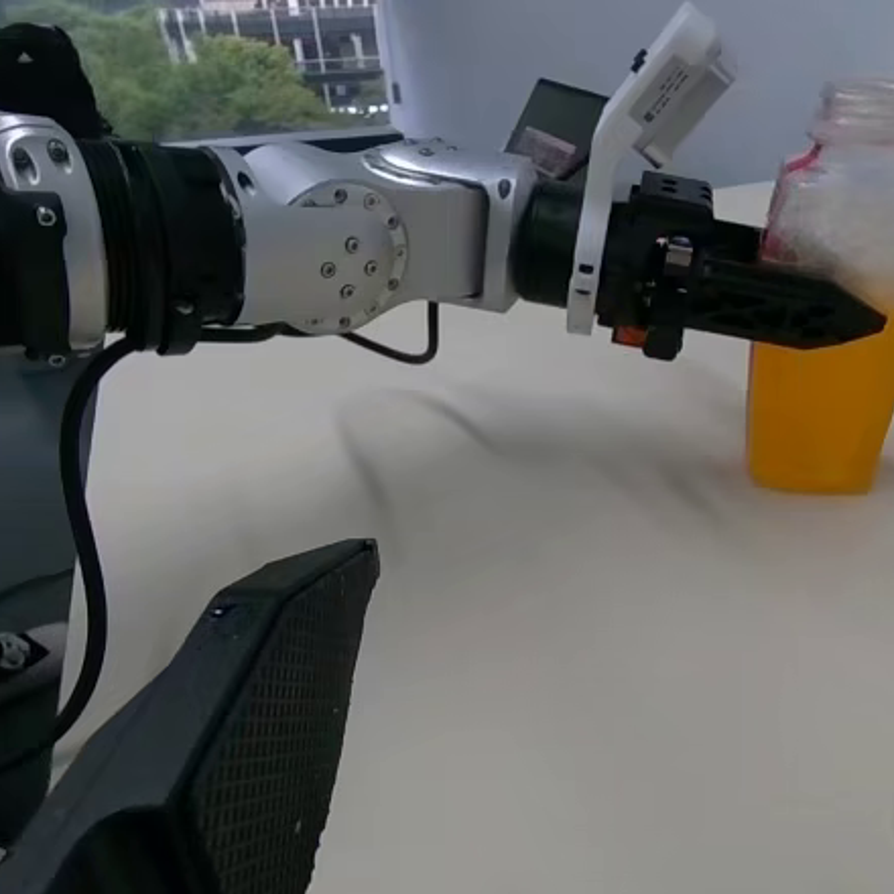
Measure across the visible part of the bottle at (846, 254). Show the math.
Real span ≈ 15.7 cm
Edges: (799, 491), (881, 81)
Span in pixels = sqrt((881 - 799)^2 + (491 - 81)^2) = 418 px
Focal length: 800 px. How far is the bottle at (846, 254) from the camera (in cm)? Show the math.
Depth = focal length * real span / span in pixels = 800 * 15.7 / 418 = 30.0 cm
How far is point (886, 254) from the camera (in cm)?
29.2
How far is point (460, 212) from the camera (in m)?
0.300
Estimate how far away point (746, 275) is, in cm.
28.9
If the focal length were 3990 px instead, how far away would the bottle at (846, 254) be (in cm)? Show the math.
Depth = focal length * real span / span in pixels = 3990 * 15.7 / 418 = 149.9 cm
